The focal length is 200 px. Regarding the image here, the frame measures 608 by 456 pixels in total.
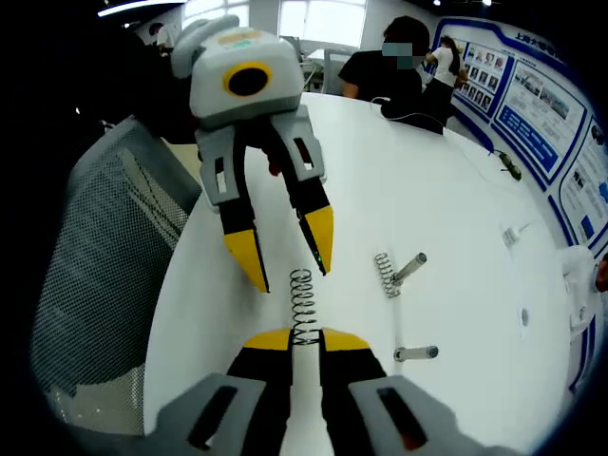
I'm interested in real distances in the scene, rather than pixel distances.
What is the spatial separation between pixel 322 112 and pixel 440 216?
37.9cm

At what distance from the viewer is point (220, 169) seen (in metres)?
0.13

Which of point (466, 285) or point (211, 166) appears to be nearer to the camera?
point (211, 166)

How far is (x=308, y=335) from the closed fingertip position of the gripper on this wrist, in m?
0.06

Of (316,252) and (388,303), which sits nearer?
(316,252)

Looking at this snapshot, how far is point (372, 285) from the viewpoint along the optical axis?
0.21m

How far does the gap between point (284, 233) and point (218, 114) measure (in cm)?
15.8

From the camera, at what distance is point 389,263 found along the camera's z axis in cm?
22.4

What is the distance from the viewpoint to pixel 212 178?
121mm

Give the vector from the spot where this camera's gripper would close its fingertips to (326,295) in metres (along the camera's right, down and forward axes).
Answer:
(0.015, 0.001, 0.073)

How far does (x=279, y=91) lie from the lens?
97mm

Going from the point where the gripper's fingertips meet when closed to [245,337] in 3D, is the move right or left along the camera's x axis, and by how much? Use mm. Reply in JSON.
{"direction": "left", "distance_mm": 64}

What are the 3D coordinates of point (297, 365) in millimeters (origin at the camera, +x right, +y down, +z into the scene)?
(-9, 121, 158)

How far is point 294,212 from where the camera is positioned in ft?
0.83

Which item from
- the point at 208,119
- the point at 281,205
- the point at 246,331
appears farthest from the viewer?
the point at 281,205

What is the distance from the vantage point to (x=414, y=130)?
1.533 ft

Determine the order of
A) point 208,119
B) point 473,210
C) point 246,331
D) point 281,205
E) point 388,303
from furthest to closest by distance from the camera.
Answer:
point 473,210
point 281,205
point 388,303
point 246,331
point 208,119

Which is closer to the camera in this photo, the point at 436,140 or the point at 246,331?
the point at 246,331

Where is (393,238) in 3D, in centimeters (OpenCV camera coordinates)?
(11.3, 0.5, 24.6)

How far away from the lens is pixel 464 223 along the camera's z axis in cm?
27.9

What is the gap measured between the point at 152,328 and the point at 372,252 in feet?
0.90

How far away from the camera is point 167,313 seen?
0.548 feet

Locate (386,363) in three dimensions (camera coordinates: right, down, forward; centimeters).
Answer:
(8.0, 13.1, 16.2)

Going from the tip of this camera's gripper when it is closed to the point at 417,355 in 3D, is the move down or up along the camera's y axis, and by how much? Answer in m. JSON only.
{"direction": "down", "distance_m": 0.043}

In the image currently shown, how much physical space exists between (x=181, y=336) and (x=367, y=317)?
0.20 m

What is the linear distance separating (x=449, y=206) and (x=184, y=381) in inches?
18.20

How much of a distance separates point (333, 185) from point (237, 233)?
0.20 meters
